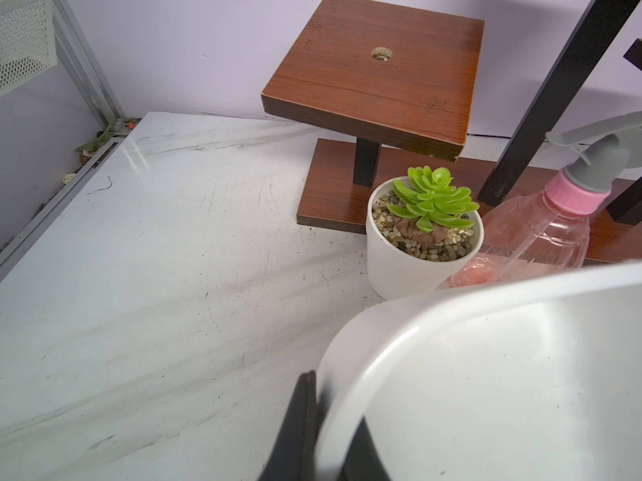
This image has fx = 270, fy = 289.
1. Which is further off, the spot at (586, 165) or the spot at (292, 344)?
The spot at (292, 344) is farther.
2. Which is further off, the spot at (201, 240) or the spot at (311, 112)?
The spot at (201, 240) is farther.
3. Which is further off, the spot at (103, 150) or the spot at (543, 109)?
The spot at (103, 150) is farther.
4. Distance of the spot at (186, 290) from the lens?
About 10.7 inches.
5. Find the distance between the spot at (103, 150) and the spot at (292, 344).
It comes to 17.2 inches.
